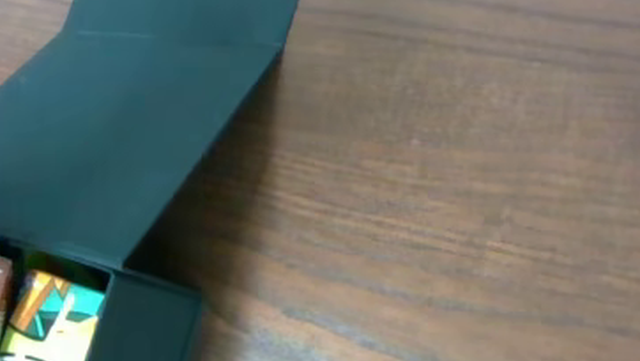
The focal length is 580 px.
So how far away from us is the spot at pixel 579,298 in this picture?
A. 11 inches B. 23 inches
A.

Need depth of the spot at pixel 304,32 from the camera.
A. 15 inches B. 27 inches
A.

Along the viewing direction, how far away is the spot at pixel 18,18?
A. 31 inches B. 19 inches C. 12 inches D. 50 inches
B.

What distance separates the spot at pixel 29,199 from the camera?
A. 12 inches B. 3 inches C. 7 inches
A.

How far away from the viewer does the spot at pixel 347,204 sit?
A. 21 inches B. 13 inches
B.

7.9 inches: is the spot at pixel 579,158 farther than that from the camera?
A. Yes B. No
A.

